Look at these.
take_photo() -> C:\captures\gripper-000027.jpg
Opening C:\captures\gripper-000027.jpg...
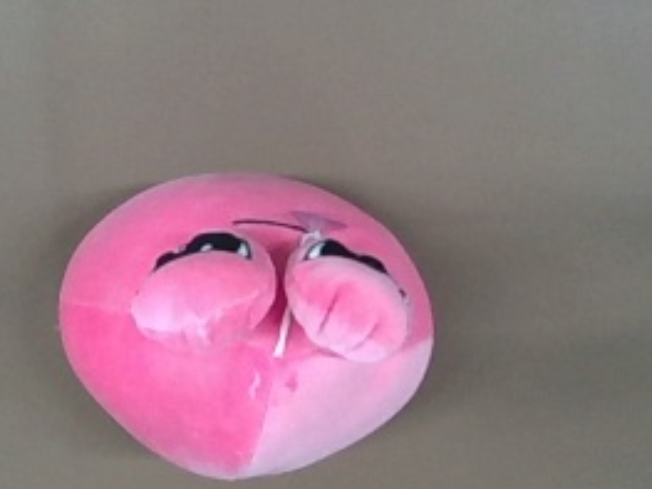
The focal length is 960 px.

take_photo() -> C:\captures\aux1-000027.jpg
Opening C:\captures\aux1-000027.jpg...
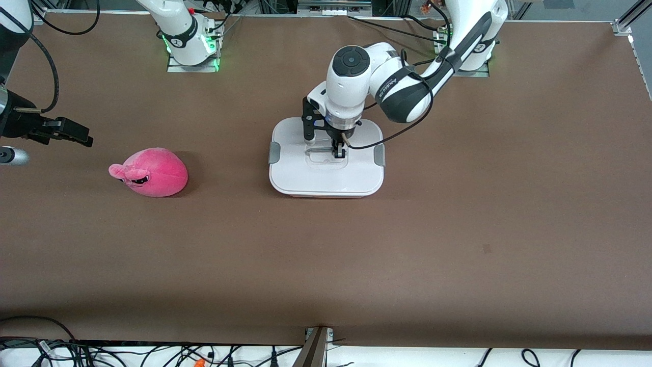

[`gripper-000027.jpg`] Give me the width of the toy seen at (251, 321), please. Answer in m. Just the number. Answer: 0.159
